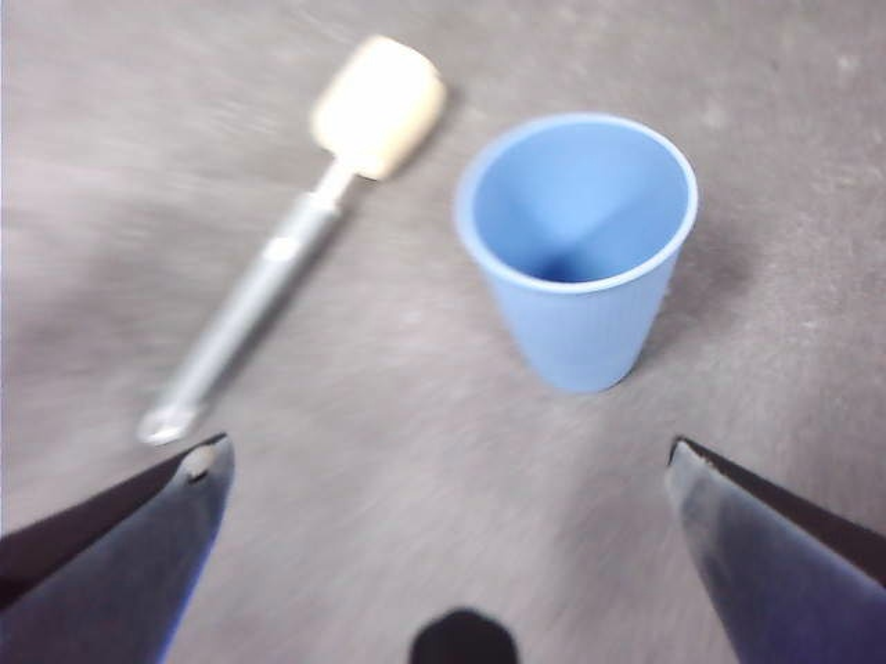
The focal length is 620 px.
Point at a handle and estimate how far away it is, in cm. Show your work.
Pixel: (306, 227)
Endpoints: (152, 443), (325, 197)
Apparent size = √((325 - 152)² + (443 - 197)²) = 301 px
Physical size ≈ 17.1 cm
Distance = focal length × physical size / apparent size = 620 × 17.1 / 301 = 35.2 cm
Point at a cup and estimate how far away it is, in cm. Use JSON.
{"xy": [576, 206], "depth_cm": 27.8}
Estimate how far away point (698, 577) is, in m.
0.098
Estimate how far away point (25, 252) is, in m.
0.435
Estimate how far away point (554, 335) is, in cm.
24.7
